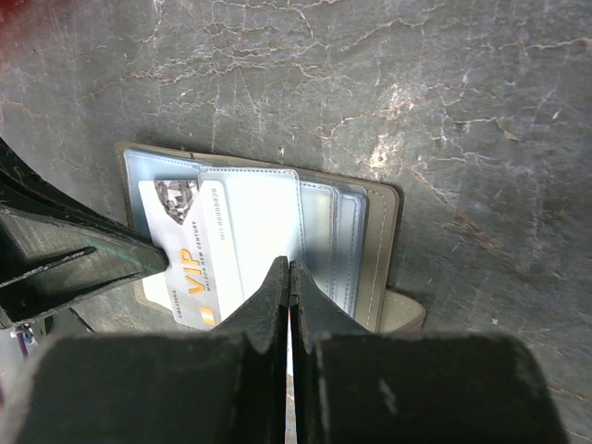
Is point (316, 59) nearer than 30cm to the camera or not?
yes
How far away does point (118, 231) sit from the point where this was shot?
It's about 18.8cm away.
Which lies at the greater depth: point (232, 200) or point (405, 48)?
Point (232, 200) sits farther back.
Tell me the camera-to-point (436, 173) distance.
The depth is 11.9cm.
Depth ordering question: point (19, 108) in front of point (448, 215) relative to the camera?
no
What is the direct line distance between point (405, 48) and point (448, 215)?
About 5.5cm.
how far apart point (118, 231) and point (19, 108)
roughly 19.8cm
